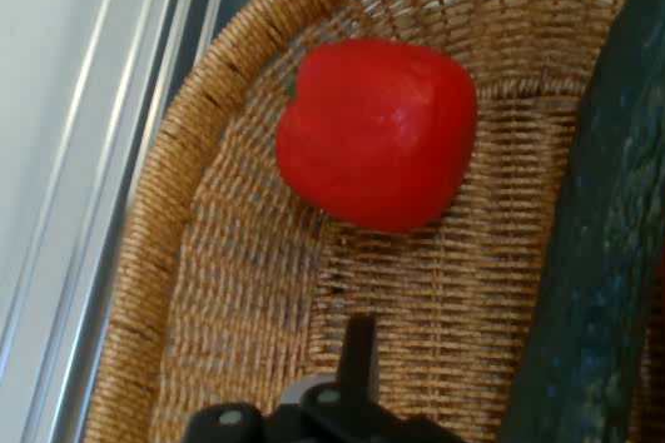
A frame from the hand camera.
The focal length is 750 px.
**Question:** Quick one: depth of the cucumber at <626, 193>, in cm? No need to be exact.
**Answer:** 22 centimetres

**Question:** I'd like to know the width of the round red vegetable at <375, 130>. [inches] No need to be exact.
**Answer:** 3 inches

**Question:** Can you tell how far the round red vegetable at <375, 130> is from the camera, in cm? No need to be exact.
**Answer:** 26 centimetres

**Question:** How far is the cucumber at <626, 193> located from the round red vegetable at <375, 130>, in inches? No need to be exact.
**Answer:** 3 inches

